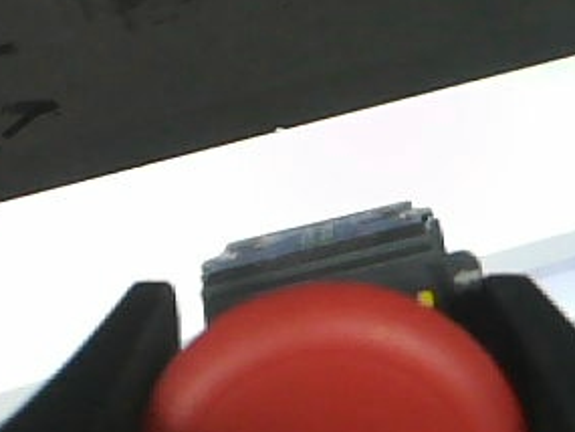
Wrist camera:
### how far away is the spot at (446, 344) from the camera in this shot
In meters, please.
That's 0.095 meters.

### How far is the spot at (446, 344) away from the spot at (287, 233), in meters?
0.050 meters or so.

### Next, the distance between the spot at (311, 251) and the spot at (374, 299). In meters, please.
I'd say 0.035 meters.

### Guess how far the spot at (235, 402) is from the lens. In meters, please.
Somewhere near 0.093 meters.

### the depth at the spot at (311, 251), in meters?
Roughly 0.133 meters.

